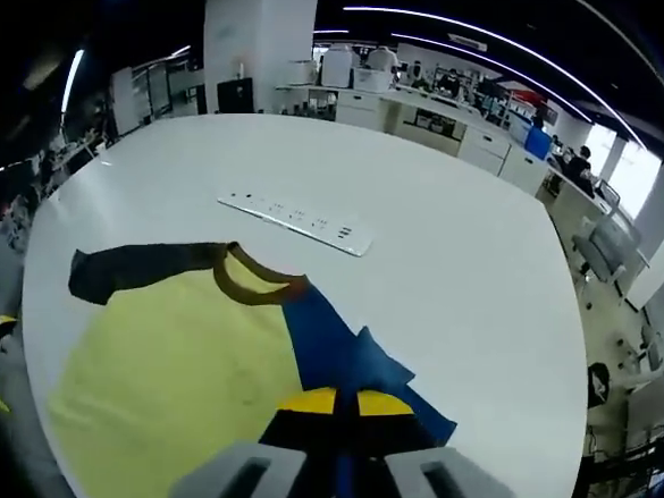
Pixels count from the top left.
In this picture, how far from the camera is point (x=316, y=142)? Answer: 62.1 cm
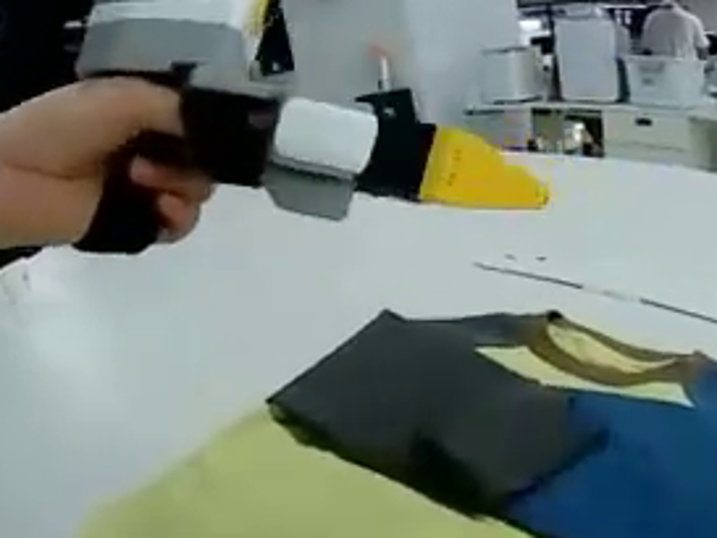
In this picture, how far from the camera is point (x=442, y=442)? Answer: 28.1 cm
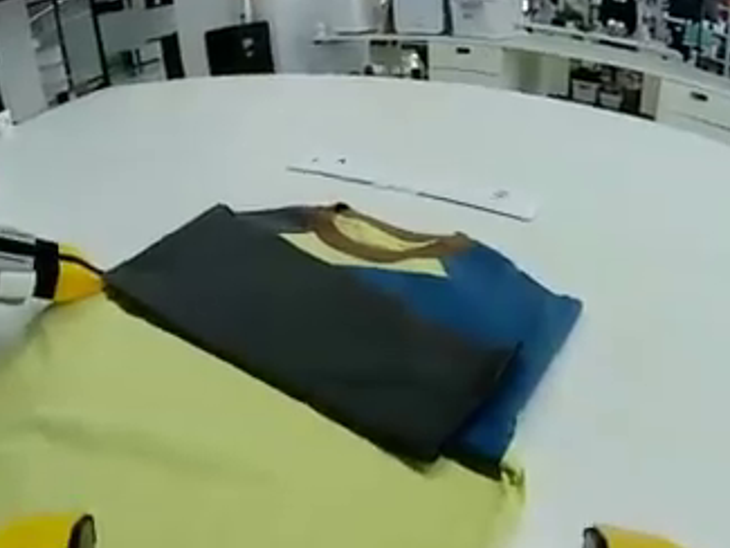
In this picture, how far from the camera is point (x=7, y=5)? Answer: 409.4 cm
